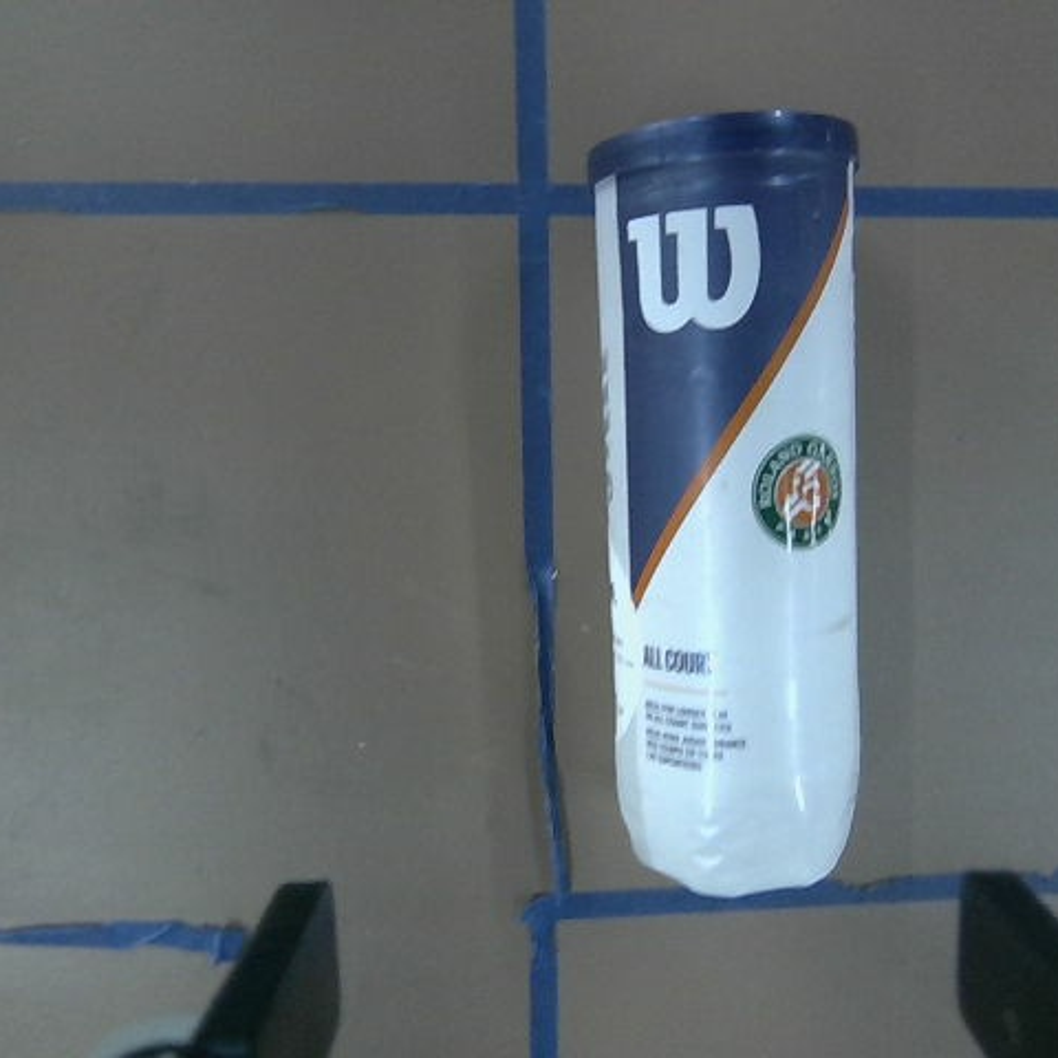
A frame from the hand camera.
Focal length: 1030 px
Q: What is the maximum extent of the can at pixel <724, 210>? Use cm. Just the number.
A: 21.3
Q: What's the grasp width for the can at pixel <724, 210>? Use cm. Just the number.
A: 7.0
